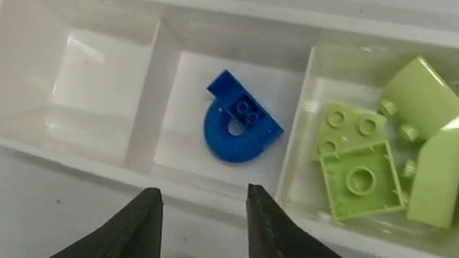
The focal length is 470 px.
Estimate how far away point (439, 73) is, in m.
0.213
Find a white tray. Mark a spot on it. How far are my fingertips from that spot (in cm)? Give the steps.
Where the fingertips would meet: at (204, 196), depth: about 14.9 cm
White tray: at (93, 73), depth: about 31.0 cm
Ahead = object depth - fingertip depth = 31.0 - 14.9 = 16.1 cm
Right of the fingertips: about -7.9 cm
Down from the fingertips: about -6.1 cm
Total distance = sqrt(ahead^2 + right^2 + down^2) = sqrt(16.1^2 + (-7.9)^2 + (-6.1)^2) = 18.9 cm
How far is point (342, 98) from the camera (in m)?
0.260
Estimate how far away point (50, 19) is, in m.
0.300
